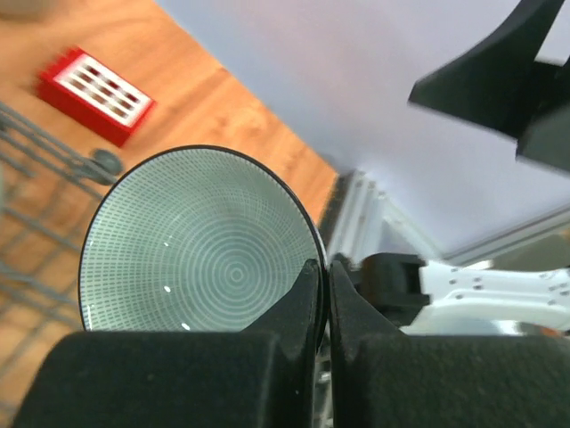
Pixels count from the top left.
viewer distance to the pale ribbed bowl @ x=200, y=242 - 19.3 centimetres
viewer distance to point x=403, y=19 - 53.2 centimetres
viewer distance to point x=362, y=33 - 56.5 centimetres
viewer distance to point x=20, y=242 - 35.5 centimetres
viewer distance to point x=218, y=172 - 16.8 centimetres
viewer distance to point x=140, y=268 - 19.2 centimetres
